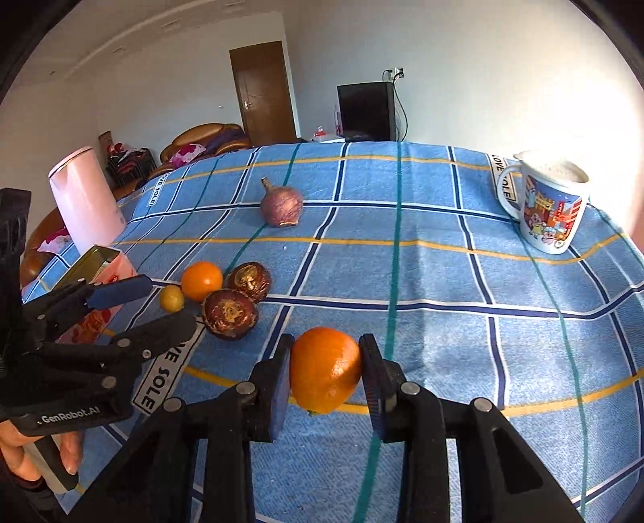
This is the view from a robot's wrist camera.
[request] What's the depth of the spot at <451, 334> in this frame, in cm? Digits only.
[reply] 14.6
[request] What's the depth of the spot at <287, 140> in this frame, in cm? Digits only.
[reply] 395.3
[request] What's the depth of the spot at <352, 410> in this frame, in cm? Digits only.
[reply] 12.1
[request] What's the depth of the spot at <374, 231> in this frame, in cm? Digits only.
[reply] 24.7
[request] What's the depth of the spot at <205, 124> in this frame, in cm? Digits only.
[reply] 303.7
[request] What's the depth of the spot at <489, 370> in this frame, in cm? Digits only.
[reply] 12.3
